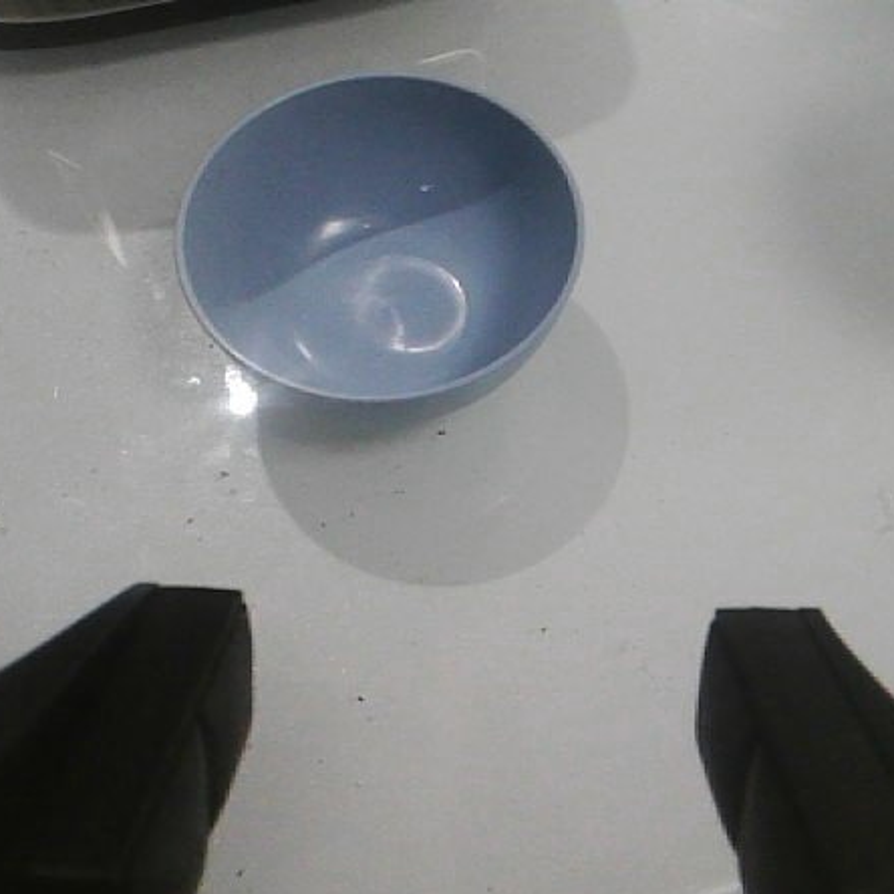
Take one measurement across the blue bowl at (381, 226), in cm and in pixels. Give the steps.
True span ≈ 13.2 cm
Edges: (178, 238), (580, 238)
Span in pixels = 580 − 178 = 402 px
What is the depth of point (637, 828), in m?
0.300
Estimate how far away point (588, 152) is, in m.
0.417
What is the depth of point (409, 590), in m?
0.331
